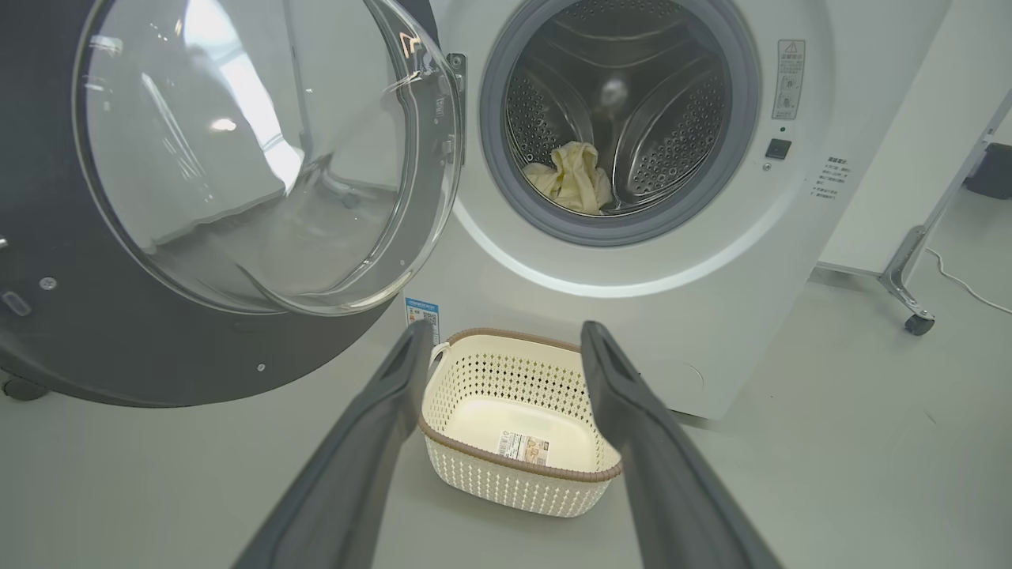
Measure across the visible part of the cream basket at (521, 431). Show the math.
Actual size ≈ 23.9 cm
Endpoints: (507, 505), (541, 338)
Apparent size = √((541 - 507)² + (505 - 338)²) = 170 px
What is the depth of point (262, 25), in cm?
24.7
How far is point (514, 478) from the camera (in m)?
0.447
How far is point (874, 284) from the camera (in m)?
1.137
